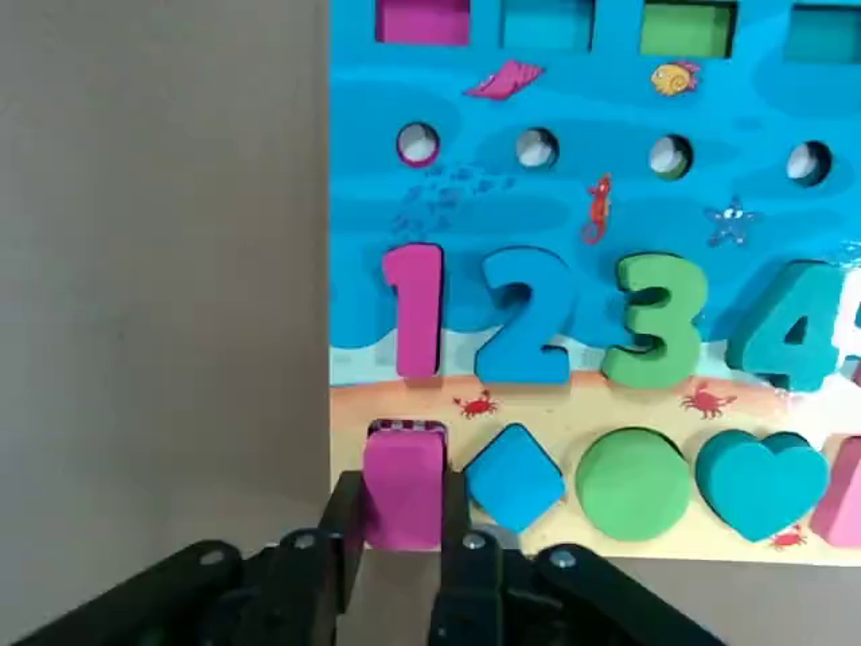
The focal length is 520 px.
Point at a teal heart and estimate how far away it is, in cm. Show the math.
Location: (762, 478)
Edges: (712, 438), (805, 515)
Size in the image = sqrt((805 - 712)^2 + (515 - 438)^2) = 121 px
Physical size: about 3.7 cm
Depth = focal length * physical size / size in the image = 520 * 3.7 / 121 = 15.9 cm
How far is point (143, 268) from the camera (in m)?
0.154
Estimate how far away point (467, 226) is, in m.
0.144
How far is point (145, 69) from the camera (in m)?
0.143
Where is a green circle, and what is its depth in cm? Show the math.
Location: (634, 485)
Edges: (592, 443), (673, 524)
Size in the image = sqrt((673 - 592)^2 + (524 - 443)^2) = 115 px
Physical size: about 3.5 cm
Depth = focal length * physical size / size in the image = 520 * 3.5 / 115 = 15.8 cm
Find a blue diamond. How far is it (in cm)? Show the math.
Location: (511, 473)
Edges: (483, 449), (546, 511)
Size in the image = sqrt((546 - 483)^2 + (511 - 449)^2) = 88 px
Physical size: about 2.7 cm
Depth = focal length * physical size / size in the image = 520 * 2.7 / 88 = 16.0 cm
